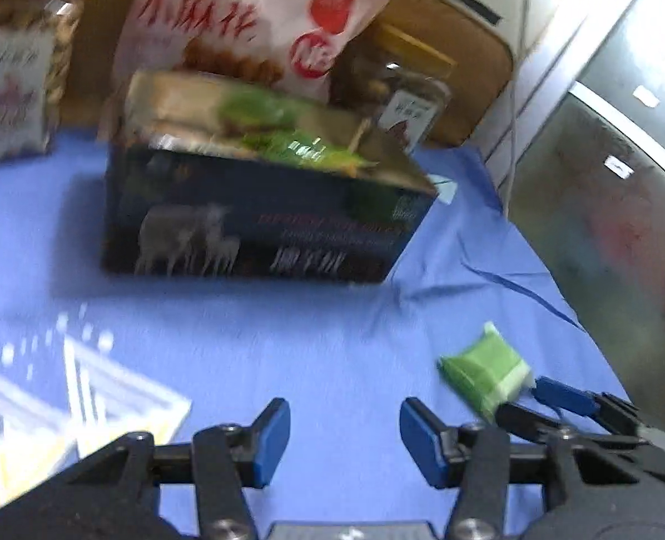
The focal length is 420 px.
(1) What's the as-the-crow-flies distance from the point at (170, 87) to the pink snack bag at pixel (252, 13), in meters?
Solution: ~0.092m
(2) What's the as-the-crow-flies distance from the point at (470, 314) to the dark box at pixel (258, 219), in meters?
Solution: ~0.203m
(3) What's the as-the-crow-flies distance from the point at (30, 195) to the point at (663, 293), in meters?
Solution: ~0.684m
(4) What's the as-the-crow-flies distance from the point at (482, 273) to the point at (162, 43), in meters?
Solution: ~0.362m
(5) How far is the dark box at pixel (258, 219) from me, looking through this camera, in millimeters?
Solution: ~226mm
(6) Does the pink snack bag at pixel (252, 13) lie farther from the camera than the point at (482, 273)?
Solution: No
